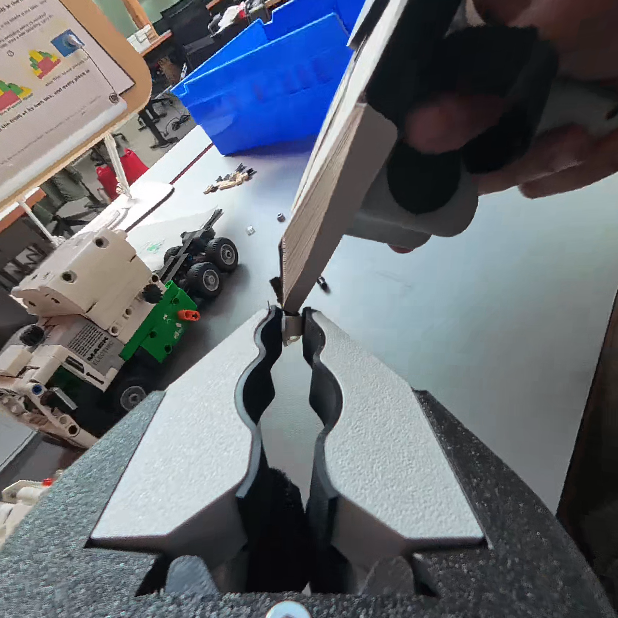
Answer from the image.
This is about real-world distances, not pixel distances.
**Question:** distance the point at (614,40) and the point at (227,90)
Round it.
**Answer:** 18 inches

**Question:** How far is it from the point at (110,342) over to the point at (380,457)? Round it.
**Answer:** 9 inches

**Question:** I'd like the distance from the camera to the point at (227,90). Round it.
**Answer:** 20 inches

